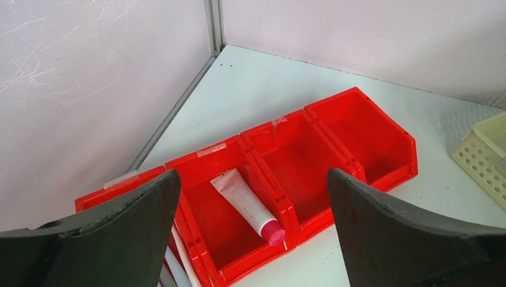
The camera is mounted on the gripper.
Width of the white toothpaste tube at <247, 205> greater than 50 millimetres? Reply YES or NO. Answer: NO
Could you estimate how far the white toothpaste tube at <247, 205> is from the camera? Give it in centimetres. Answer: Roughly 36.2 centimetres
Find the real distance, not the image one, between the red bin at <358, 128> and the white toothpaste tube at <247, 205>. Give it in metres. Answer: Roughly 0.269 metres
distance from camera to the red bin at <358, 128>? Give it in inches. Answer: Roughly 19.2 inches
